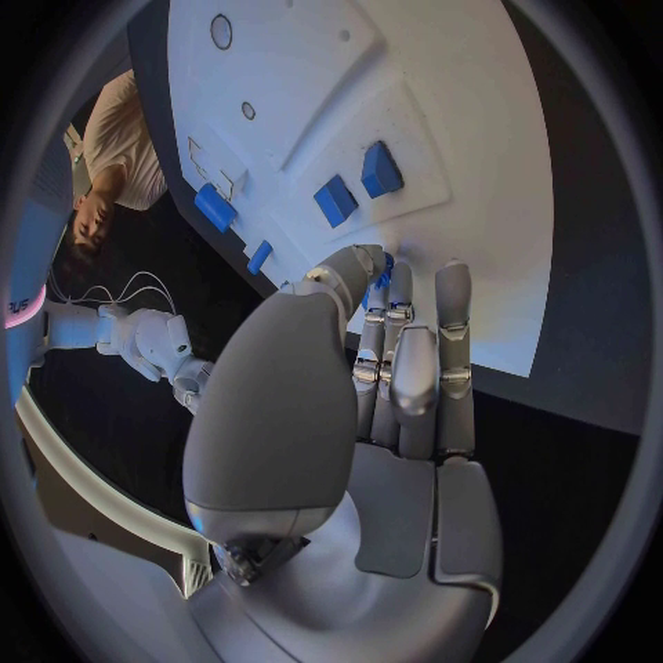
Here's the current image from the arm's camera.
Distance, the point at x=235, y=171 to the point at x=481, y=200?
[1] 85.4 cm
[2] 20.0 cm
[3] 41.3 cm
[2] 20.0 cm
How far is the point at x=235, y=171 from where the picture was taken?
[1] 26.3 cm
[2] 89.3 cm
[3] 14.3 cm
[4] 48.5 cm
[3] 14.3 cm
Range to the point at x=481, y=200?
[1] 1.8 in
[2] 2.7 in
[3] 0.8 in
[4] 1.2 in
[2] 2.7 in
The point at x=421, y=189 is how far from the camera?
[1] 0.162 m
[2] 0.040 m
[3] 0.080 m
[3] 0.080 m
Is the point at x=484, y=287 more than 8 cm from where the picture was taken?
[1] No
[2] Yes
[2] Yes
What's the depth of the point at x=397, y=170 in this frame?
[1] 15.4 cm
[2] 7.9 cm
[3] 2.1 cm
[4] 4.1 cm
[2] 7.9 cm
